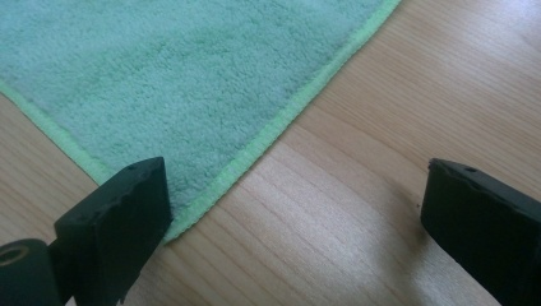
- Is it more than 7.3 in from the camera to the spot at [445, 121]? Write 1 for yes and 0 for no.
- 0
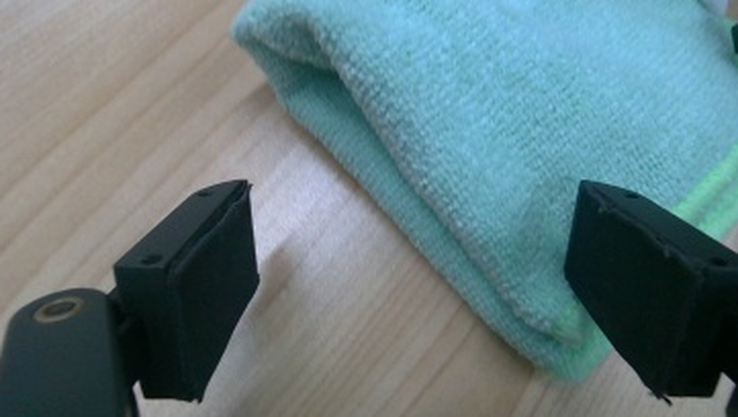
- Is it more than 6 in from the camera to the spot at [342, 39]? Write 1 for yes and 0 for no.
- 0
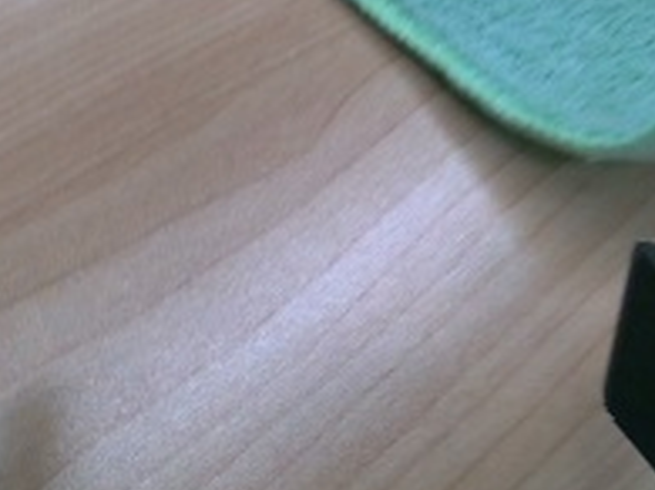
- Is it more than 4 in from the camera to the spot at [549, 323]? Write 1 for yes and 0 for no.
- 1
